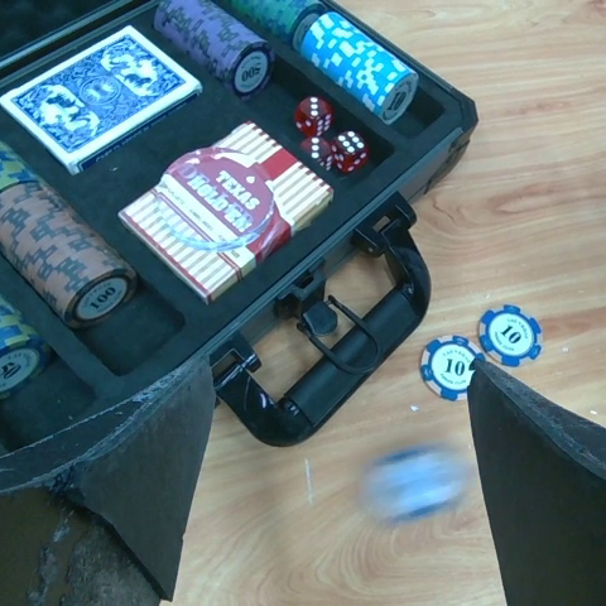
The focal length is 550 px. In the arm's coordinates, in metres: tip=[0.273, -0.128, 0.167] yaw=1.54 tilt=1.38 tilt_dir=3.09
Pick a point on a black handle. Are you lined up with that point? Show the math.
Black handle: at (356, 360)
Where the gripper would land if it went straight down: (316, 477)
Error right in the image ≈ 0.018 m
Error up in the image ≈ 0.057 m
Image right, in the arm's axes = (cos(yaw), sin(yaw)) = (cos(1.54), sin(1.54)) = (0.031, 1.000)
Image up, in the arm's axes = (-sin(yaw), cos(yaw)) = (-1.000, 0.031)
Move = error right × image right + error up × image up = 0.018 × (0.031, 1.000) + 0.057 × (-1.000, 0.031) = (-0.056, 0.020) m
Target = tip + move = (0.273, -0.128) + (-0.056, 0.020) = (0.217, -0.108) m
Distance to move = √((-0.056)² + 0.020²) = 0.059 m
Lined up (within 0.02 m)? 0.059 ≥ 0.02, so no
